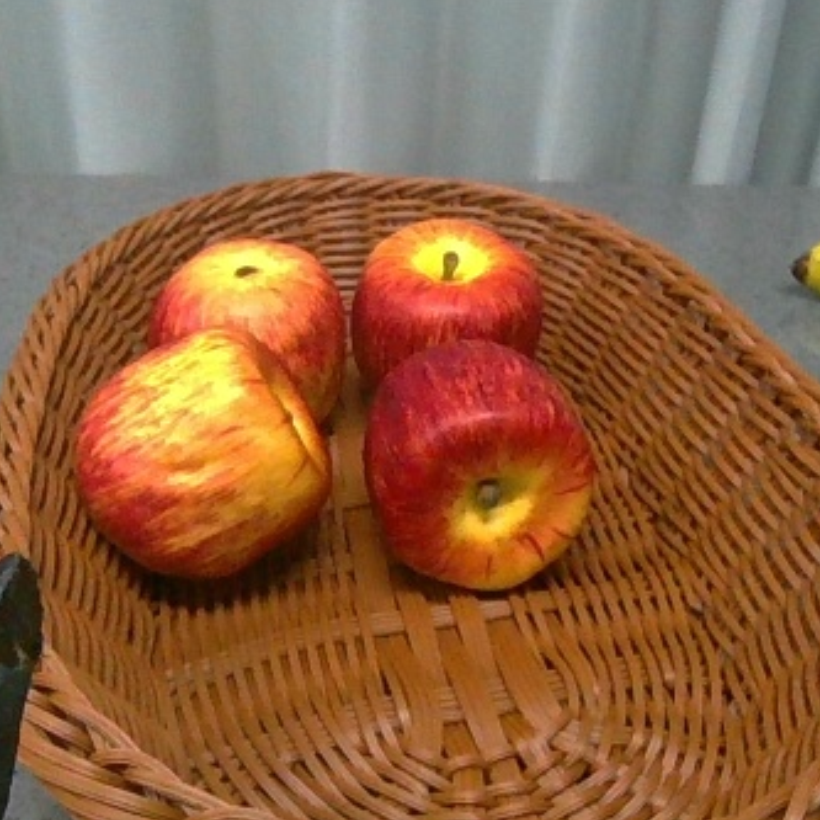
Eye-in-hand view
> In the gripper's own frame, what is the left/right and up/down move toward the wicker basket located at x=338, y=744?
The offset is 1.1 centimeters left and 13.5 centimeters down.
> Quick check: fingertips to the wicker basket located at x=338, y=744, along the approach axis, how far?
8.6 centimeters or so.
